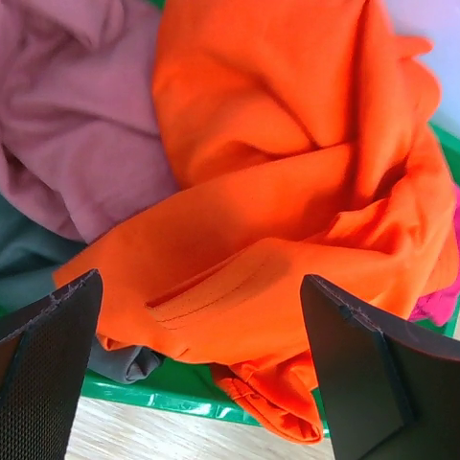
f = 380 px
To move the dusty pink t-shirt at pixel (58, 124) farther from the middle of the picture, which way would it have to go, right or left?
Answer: left
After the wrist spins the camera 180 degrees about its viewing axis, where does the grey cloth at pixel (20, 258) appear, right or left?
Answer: right
